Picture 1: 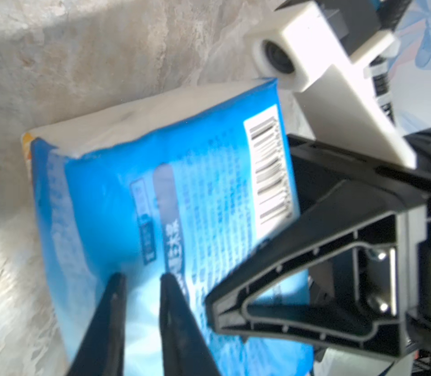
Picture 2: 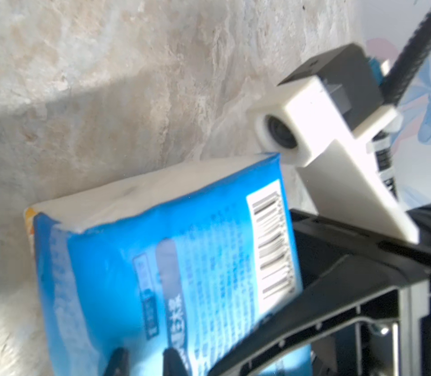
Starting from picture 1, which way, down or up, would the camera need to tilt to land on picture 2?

up

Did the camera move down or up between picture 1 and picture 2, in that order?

up

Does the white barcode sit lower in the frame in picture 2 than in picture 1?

yes

